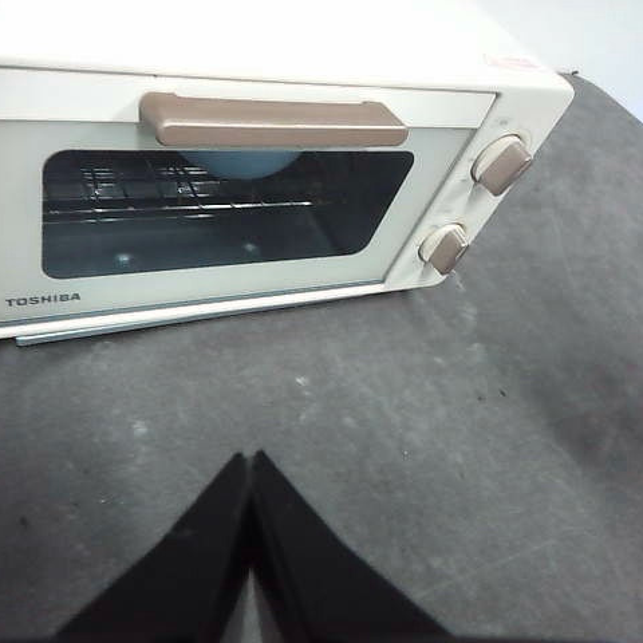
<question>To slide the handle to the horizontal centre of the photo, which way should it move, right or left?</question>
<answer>right</answer>
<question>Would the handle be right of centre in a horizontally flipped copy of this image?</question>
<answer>yes</answer>
